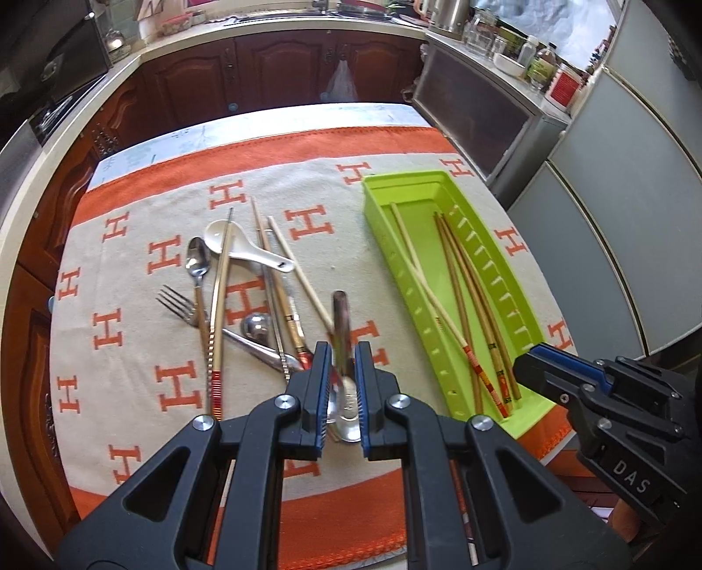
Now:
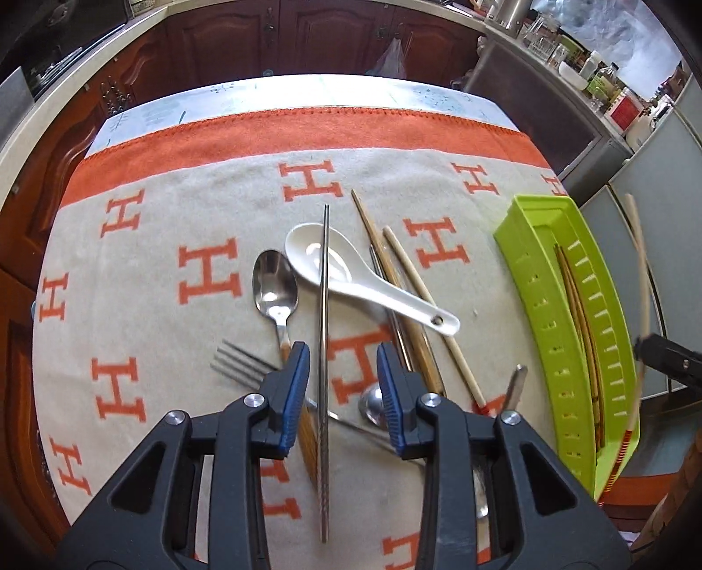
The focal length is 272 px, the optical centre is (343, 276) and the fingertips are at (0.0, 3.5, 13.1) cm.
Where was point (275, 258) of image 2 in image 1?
[197, 241]
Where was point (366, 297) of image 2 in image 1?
[247, 258]
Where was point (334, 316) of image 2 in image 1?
[232, 273]
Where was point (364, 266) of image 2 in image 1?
[247, 241]
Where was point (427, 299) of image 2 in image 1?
[289, 257]
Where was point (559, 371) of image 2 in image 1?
[416, 310]
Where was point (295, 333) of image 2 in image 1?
[207, 282]
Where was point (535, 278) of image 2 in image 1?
[385, 237]
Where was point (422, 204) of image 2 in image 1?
[302, 199]
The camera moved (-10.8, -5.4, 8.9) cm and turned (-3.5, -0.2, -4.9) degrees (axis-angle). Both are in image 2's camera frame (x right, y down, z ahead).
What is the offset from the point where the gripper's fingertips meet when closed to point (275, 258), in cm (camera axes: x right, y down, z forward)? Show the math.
Same point in image 1: (197, 241)
Lens distortion: too large to triangulate
Estimated depth ≈ 16.9 cm
Right of the camera ≈ -4.4 cm
Down from the camera ≈ -1.1 cm
From the fingertips = (right, down, depth) - fingertips = (-4.4, -1.1, 16.9) - (0.0, 3.5, 13.1) = (-4.4, -4.6, 3.8) cm
If I closed now, would that point be between the fingertips? no
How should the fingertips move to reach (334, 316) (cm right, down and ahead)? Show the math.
Same point in image 1: (232, 273)
Lens distortion: too large to triangulate
Estimated depth ≈ 17.1 cm
Right of the camera = (x - centre x) · depth / focal length = (334 - 343) · 17.1 / 272 = -0.6 cm
Down from the camera = (y - centre y) · depth / focal length = (316 - 276) · 17.1 / 272 = 2.5 cm
From the fingertips = (right, down, depth) - fingertips = (-0.6, 2.5, 17.1) - (0.0, 3.5, 13.1) = (-0.6, -1.0, 4.0) cm
If I closed now, would that point be between the fingertips? no
